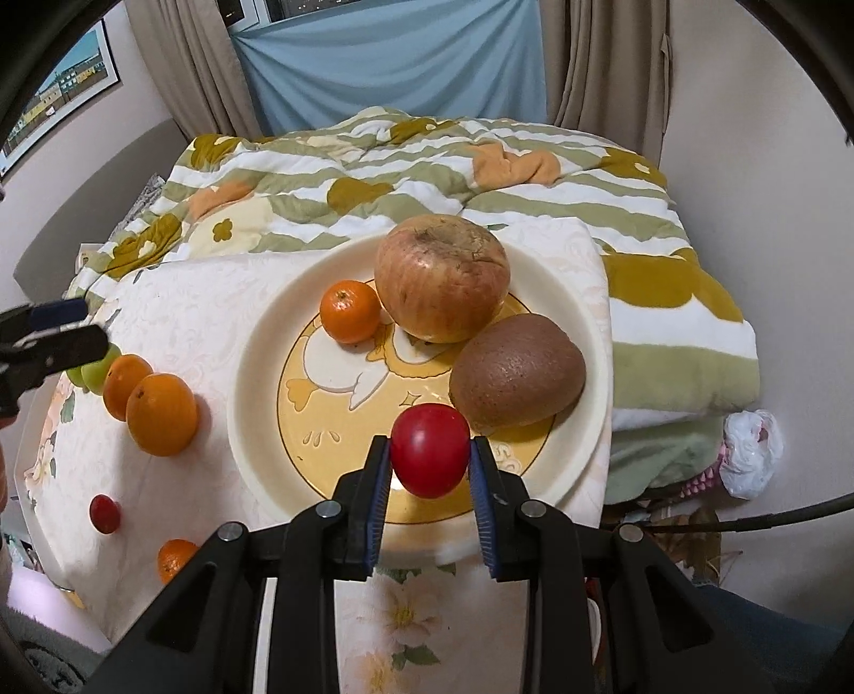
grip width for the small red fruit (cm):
2.8
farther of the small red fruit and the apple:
apple
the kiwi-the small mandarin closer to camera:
kiwi
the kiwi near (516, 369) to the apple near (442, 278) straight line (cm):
5.0
